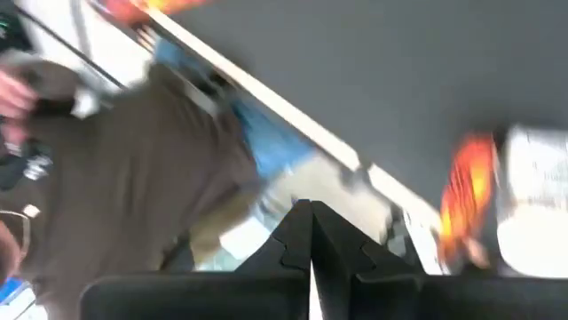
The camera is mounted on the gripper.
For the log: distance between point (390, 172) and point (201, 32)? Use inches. Taking depth into account, point (390, 172) and point (201, 32) are 11.7 inches apart.
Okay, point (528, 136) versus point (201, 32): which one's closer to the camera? Of point (528, 136) and point (201, 32), the lower depth value goes to point (528, 136).
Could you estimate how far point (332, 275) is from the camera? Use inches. Point (332, 275) appears at a camera distance of 2.9 inches.
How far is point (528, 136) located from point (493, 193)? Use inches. Measured in 3D, the distance from point (528, 136) to point (493, 193) is 2.8 inches.
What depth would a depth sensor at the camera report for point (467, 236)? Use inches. Looking through the camera, point (467, 236) is about 8.8 inches away.
